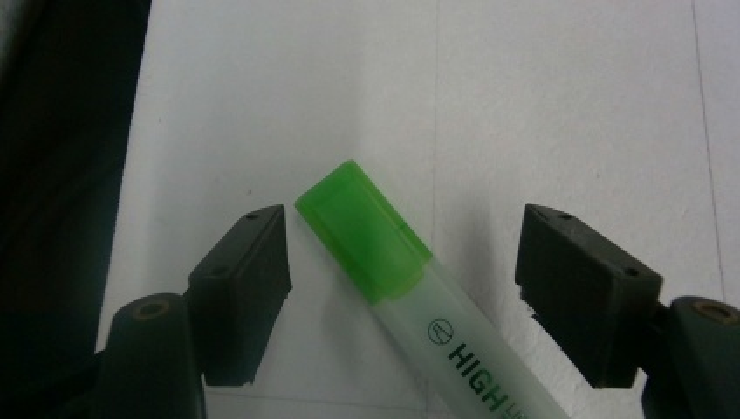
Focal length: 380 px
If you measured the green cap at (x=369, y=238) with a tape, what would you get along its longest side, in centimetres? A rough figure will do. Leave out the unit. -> 4
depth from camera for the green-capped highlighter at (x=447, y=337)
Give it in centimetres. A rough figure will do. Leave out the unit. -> 11
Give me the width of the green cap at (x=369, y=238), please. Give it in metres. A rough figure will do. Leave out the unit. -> 0.02
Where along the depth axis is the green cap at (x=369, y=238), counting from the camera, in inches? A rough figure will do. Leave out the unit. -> 4
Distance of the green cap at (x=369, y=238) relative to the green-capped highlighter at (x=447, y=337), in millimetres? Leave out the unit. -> 36
